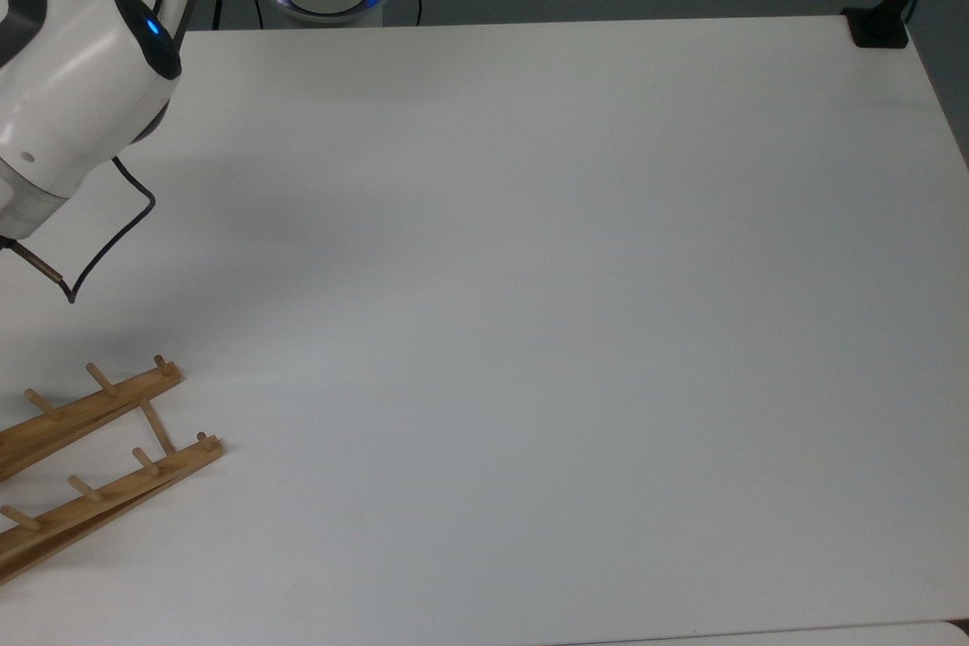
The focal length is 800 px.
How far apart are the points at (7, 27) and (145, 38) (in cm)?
9.4
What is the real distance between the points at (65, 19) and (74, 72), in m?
0.040
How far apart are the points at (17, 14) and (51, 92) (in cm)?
6.3
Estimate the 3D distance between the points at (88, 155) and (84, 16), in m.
0.091
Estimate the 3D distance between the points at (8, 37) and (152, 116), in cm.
10.3
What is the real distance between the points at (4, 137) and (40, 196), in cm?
4.6
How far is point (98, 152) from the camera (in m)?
0.558
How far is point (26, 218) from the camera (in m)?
0.567
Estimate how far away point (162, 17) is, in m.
0.669
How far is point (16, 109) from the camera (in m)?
0.533
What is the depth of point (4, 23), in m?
0.536
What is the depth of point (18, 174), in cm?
54.1
